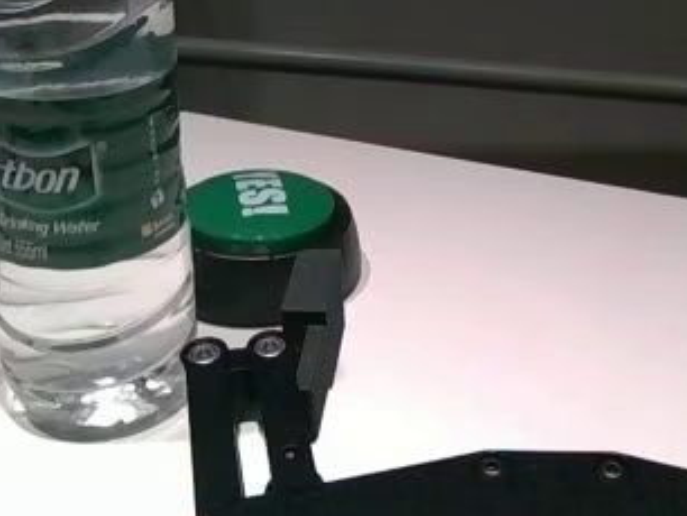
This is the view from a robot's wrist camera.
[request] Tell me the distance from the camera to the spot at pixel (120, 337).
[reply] 0.284 m
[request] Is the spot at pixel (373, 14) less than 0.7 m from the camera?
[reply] no
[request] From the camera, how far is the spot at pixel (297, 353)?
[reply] 0.156 m
